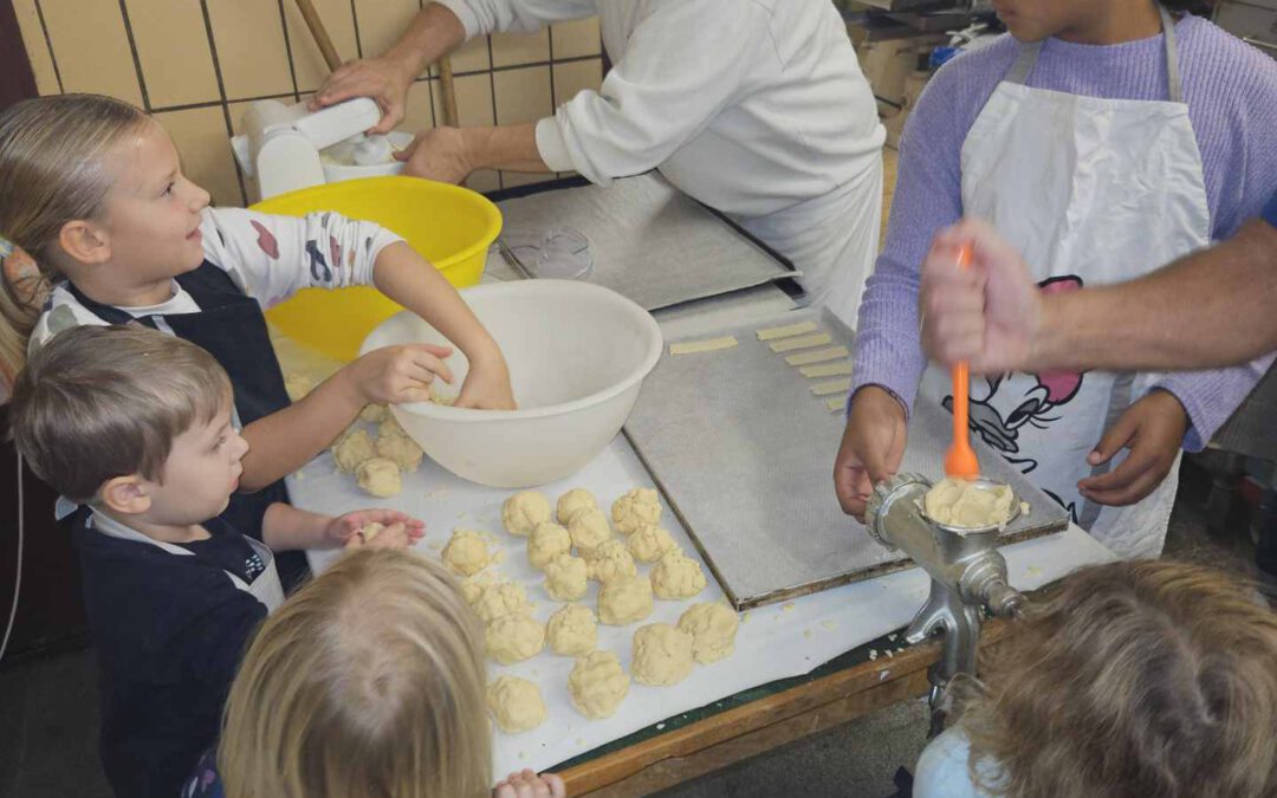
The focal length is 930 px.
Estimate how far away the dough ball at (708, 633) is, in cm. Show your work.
Edges: (707, 601), (707, 664)
True span ≈ 6.2 cm
Span in the image = 664 - 601 = 63 px
Distance = focal length × true span / span in the image = 930 × 6.2 / 63 = 91.5 cm
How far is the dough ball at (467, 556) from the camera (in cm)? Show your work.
Edges: (441, 553), (492, 553)
True span ≈ 5.6 cm
Span in the image = 492 - 441 = 51 px
Distance = focal length × true span / span in the image = 930 × 5.6 / 51 = 102.1 cm
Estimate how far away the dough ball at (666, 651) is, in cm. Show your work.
Edges: (662, 622), (662, 686)
True span ≈ 6.1 cm
Span in the image = 686 - 622 = 64 px
Distance = focal length × true span / span in the image = 930 × 6.1 / 64 = 88.6 cm
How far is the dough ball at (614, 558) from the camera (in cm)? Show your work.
Edges: (589, 572), (633, 558)
True span ≈ 5.1 cm
Span in the image = √((633 - 589)² + (572 - 558)²) = 46 px
Distance = focal length × true span / span in the image = 930 × 5.1 / 46 = 103.1 cm
